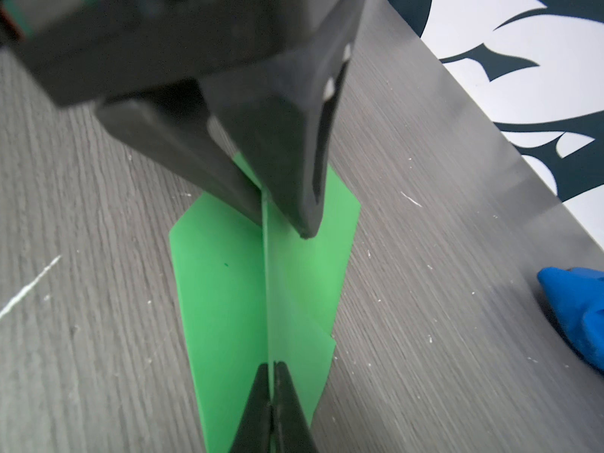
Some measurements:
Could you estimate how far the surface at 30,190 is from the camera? approx. 10.2 cm
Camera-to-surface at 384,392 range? approx. 13.7 cm
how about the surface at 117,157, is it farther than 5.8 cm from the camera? yes
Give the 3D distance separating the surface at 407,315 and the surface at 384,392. approx. 4.9 cm
